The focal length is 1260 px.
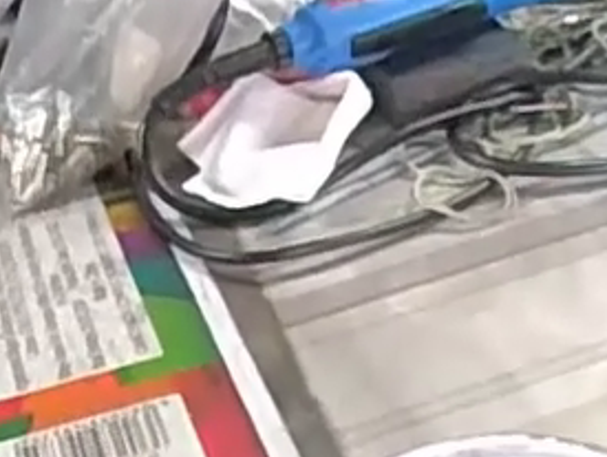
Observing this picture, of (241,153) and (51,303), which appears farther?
(241,153)

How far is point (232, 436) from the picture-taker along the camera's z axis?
441mm

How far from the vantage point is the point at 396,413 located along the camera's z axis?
451 millimetres

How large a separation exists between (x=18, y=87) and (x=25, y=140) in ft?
0.08

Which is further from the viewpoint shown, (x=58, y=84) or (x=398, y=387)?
(x=58, y=84)

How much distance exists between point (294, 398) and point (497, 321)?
0.09m

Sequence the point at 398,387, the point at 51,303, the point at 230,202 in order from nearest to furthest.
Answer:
the point at 398,387
the point at 51,303
the point at 230,202

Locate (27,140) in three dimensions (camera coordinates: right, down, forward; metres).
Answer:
(-0.126, -0.040, 0.571)

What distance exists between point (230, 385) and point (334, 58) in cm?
18.6

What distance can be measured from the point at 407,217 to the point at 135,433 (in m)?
0.17

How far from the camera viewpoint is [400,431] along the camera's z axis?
44.3cm

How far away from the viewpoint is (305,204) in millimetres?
561

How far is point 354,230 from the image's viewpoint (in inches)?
21.53

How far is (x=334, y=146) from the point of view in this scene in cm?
57.3

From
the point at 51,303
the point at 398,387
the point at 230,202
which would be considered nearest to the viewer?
the point at 398,387

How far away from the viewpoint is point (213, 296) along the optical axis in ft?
1.67

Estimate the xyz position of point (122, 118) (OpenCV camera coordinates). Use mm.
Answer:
(-84, -51, 586)

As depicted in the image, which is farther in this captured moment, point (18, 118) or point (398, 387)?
point (18, 118)

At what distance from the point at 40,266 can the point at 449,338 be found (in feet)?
0.59

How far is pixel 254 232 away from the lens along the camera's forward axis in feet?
1.81

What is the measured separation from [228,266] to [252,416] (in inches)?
3.81

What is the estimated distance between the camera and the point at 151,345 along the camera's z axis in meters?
0.49

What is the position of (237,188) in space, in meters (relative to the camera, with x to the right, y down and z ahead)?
(-0.030, -0.018, 0.574)
